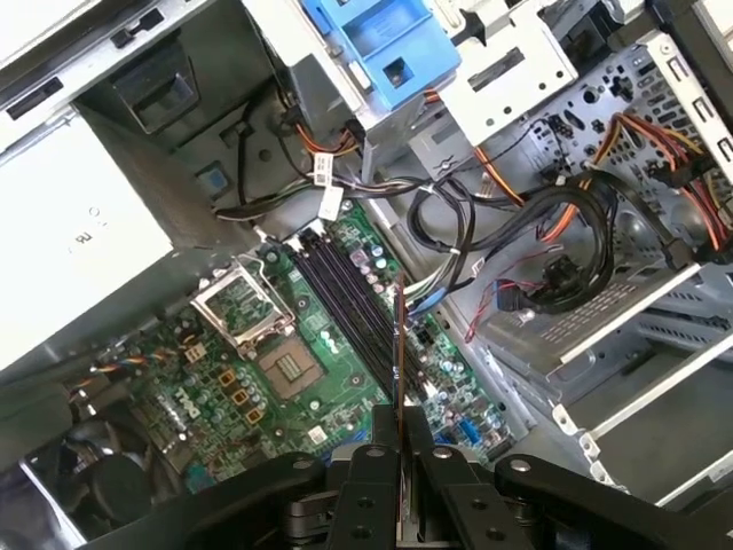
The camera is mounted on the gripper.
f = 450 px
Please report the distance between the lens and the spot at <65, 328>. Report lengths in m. Measured from the camera, the spot at <65, 328> is 0.221m away.
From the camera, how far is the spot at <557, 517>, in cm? In camera coordinates, the spot at <557, 517> has a depth of 9.6cm.
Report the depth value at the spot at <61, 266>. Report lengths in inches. The spot at <61, 266> sits 8.4in from the camera.
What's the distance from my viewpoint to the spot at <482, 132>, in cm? The estimated depth of the spot at <482, 132> from the camera is 21.0cm.
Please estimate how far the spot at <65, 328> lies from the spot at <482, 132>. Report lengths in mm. The 3D distance between the spot at <65, 328> and the spot at <482, 132> comes to 223mm.
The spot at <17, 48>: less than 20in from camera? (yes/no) Yes.
